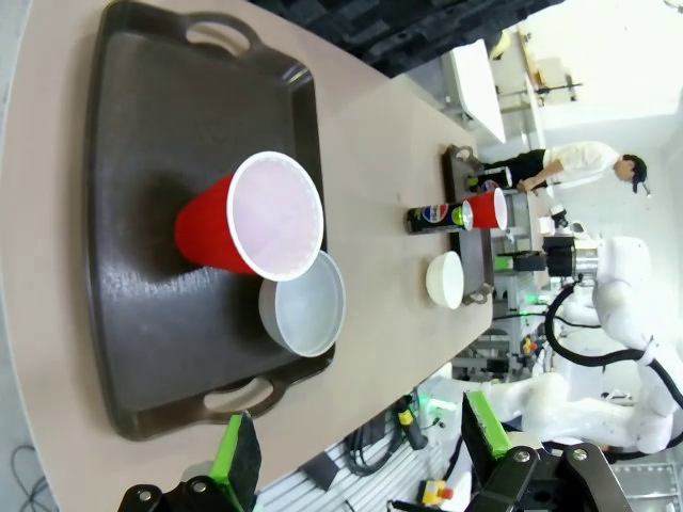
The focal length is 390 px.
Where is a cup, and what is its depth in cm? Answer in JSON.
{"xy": [250, 219], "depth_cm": 34.7}
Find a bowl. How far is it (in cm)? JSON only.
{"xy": [303, 303], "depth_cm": 44.6}
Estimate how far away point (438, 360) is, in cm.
80.0
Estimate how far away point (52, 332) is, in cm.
24.6
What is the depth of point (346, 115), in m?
0.586
